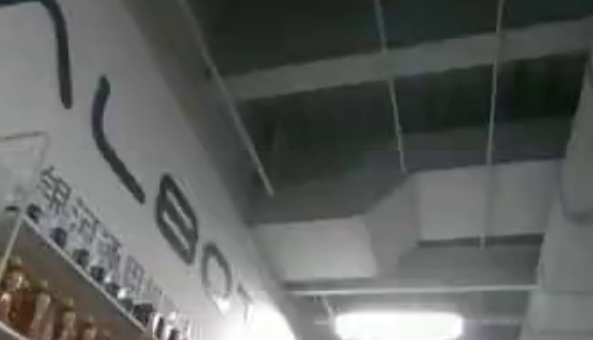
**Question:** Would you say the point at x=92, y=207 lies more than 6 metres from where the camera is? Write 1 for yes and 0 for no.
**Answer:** 0

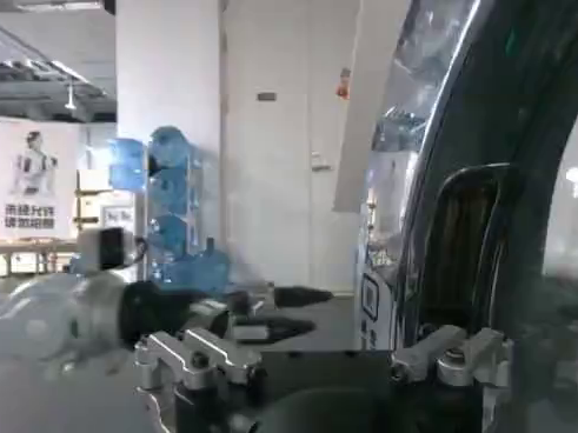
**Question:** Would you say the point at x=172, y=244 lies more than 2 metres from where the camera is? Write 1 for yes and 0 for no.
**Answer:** 1

